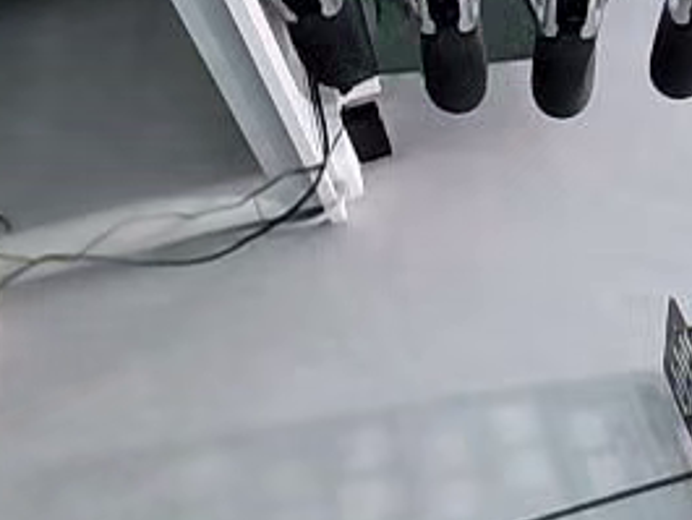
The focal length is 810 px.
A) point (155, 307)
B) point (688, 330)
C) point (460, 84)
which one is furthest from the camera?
point (155, 307)

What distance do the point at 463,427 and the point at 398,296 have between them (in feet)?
0.531

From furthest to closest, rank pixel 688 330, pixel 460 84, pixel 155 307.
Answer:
pixel 155 307, pixel 688 330, pixel 460 84

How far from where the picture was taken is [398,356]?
0.805 metres

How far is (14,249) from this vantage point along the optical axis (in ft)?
3.192

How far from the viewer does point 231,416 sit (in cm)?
80.6

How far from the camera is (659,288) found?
787 mm

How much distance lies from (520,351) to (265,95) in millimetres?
386

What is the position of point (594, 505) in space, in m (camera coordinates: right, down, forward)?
(0.210, 0.211, 0.680)

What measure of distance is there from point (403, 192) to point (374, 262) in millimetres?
98

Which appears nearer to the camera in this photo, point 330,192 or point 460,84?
point 460,84

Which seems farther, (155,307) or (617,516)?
(155,307)

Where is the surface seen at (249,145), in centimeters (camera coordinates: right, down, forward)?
(-10.0, -12.4, 91.6)

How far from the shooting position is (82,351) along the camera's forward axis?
0.891 metres

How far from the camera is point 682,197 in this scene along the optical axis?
846 millimetres

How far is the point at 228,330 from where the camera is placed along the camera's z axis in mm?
867

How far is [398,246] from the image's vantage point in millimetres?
884

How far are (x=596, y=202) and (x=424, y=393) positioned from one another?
0.944 ft

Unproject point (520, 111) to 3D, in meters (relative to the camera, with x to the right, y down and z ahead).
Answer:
(0.210, -0.180, 0.963)

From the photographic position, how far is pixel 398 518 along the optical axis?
0.712 metres

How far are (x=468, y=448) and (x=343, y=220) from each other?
302mm

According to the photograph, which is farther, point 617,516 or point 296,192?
point 296,192

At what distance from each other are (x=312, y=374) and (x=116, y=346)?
0.675ft
